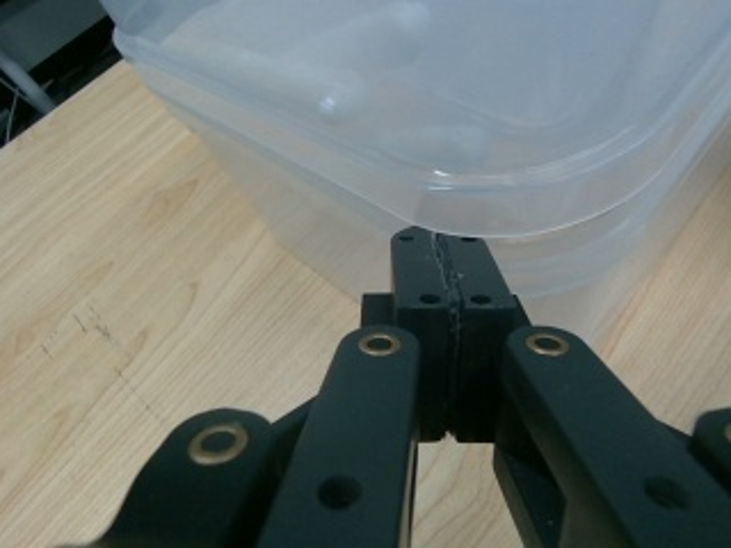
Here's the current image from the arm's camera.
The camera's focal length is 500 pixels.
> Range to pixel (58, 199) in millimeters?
Estimated at 328 mm.
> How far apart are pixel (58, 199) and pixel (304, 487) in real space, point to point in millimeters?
Estimated: 341 mm.
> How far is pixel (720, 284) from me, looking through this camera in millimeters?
It's roughly 185 mm from the lens.
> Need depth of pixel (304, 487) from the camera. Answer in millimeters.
Estimated at 52 mm.
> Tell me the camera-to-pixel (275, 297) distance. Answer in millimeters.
239 mm or so.
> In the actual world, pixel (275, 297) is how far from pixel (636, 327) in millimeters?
They're about 157 mm apart.
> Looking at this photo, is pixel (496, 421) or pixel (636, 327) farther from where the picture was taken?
Farther: pixel (636, 327)
